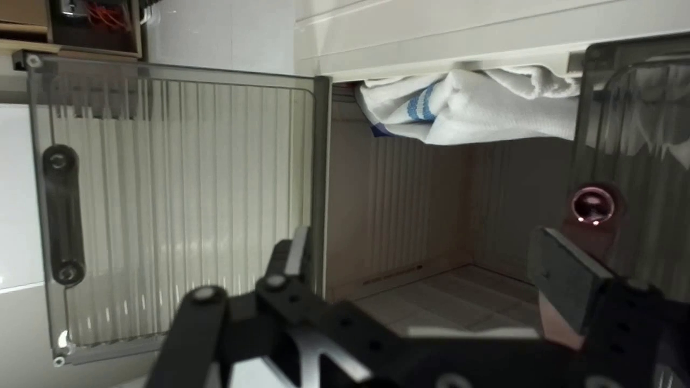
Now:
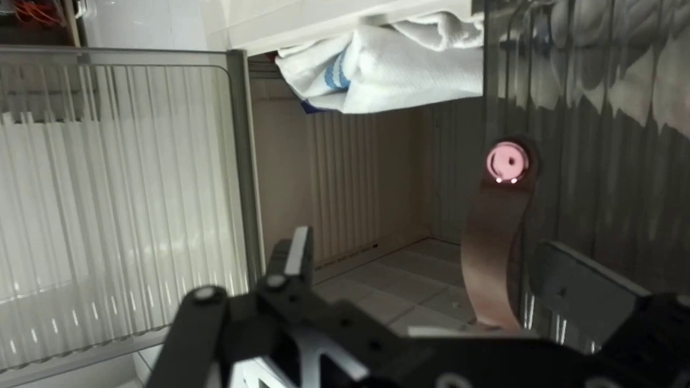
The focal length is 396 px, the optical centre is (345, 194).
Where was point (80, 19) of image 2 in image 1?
[144, 25]
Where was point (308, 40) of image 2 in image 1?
[397, 75]
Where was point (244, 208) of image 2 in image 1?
[312, 220]
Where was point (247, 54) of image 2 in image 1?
[332, 80]
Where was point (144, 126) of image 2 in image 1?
[235, 138]
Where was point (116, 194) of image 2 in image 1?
[204, 196]
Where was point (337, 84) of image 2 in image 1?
[420, 116]
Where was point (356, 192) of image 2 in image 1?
[408, 213]
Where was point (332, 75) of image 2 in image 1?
[415, 107]
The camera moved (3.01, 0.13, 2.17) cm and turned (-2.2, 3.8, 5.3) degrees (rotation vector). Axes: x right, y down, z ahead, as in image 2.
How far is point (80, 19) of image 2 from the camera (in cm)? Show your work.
Same point in image 1: (144, 25)
Lens distortion: small
Without the rotation = (144, 25) rotated by (2.2, -3.8, -5.3) degrees = (89, 22)
Shift in x = 89 - 80 = 9 px, too small to triangulate
Depth by eye ≈ 191.7 cm
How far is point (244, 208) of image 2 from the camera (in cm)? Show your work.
Same point in image 1: (312, 220)
Lens distortion: small
Without the rotation = (312, 220) rotated by (2.2, -3.8, -5.3) degrees = (287, 209)
Shift in x = 287 - 244 = 43 px
Pixels from centre = 287 - 345 = -58 px
Depth = (focal length × move right - pixels from centre × move ahead) / shift = (396 × 3.01 - (-58) × 2.17) / 43 = (1191.96 - (-125.86)) / 43 = 1317.82 / 43 = 30.6 cm
